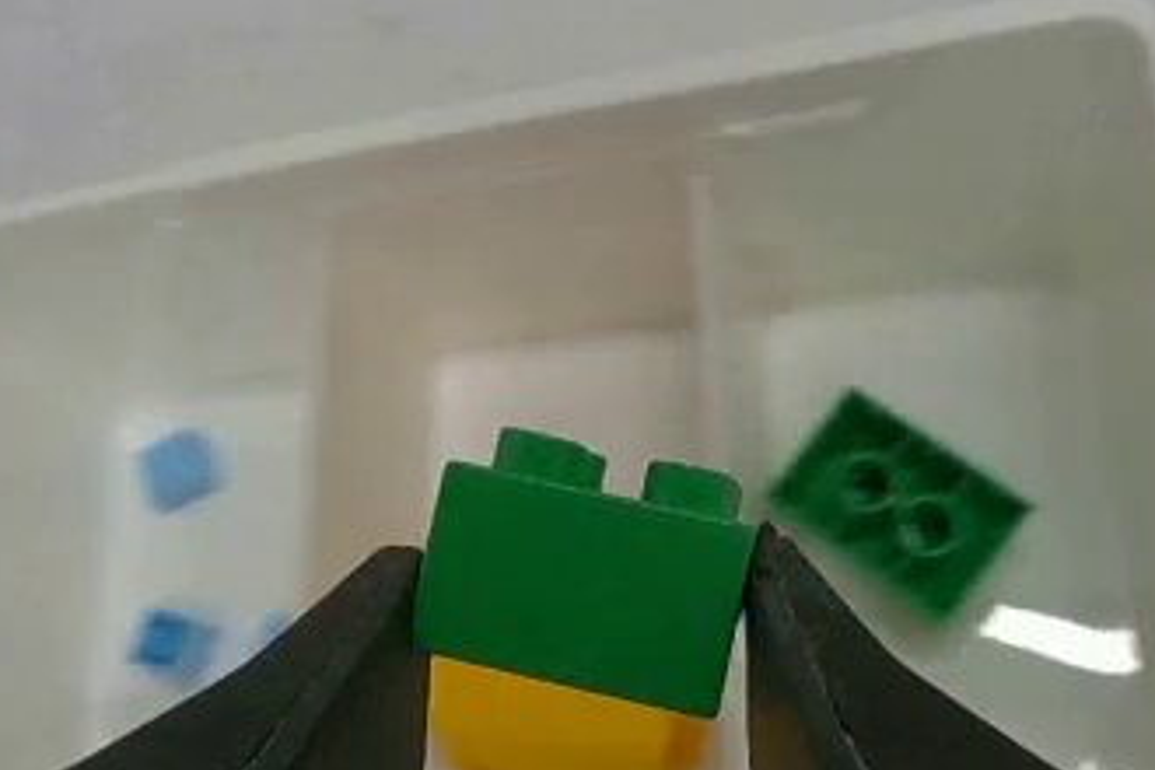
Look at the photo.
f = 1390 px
Q1. How wide should I open the fingers to get around the green brick at pixel (876, 488) in centimetres?
A1. 3.1 centimeters

Q2. What depth would a depth sensor at the camera report for the green brick at pixel (876, 488) in centimetres?
A2. 29.5 centimeters

